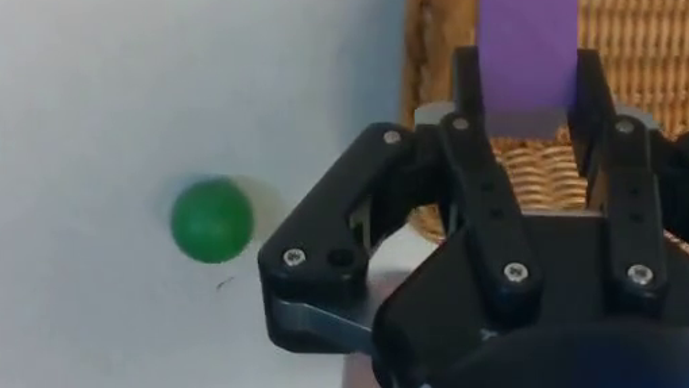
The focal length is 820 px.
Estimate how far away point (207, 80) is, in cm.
41.1
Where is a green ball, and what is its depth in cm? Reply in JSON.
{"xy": [212, 216], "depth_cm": 42.3}
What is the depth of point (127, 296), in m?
0.501
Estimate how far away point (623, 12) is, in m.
0.381
